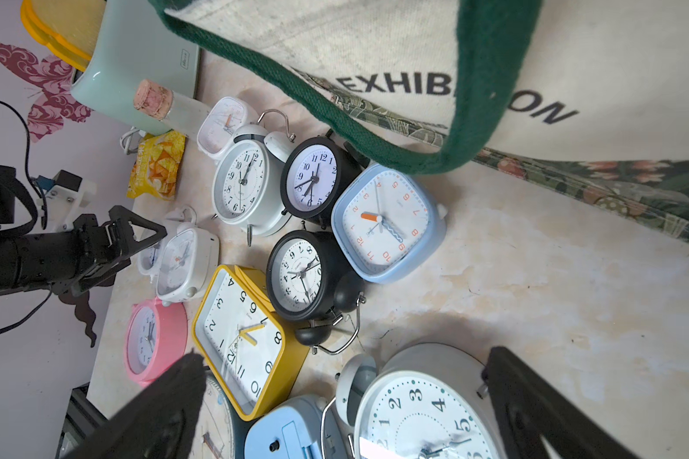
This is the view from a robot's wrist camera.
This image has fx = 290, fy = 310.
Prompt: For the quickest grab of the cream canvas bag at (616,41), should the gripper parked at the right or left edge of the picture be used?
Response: right

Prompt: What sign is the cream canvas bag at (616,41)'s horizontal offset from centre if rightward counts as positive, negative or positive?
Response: positive

